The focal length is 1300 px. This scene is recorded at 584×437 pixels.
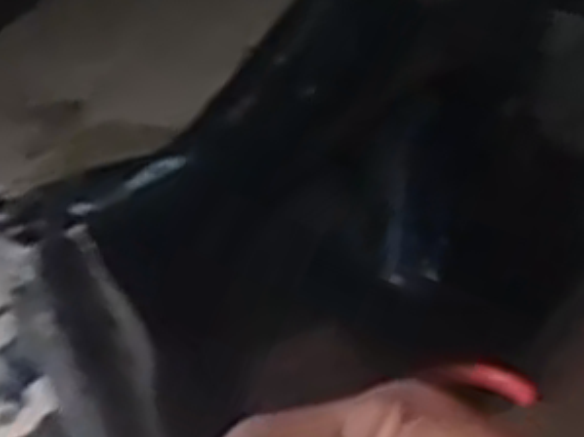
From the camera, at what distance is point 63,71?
30.25 inches

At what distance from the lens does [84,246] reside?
0.42 m

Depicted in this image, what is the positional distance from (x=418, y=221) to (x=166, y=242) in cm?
17.6

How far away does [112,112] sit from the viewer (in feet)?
2.47

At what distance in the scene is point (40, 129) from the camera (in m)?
0.75

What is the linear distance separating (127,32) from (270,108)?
0.31m

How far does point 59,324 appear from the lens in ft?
1.45

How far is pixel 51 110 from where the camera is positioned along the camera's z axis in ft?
2.49

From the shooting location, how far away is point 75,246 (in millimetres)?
417

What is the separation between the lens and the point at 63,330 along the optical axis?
444 millimetres

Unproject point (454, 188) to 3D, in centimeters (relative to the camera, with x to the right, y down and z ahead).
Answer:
(7.6, -1.4, 61.5)

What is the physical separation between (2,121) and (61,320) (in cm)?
33.8

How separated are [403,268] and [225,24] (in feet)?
0.77

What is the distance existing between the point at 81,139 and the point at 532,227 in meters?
0.27

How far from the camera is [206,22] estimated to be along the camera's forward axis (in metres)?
0.79

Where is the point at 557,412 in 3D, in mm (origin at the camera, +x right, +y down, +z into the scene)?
(115, 84, 569)

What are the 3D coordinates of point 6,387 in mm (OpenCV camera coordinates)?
(-105, 62, 481)
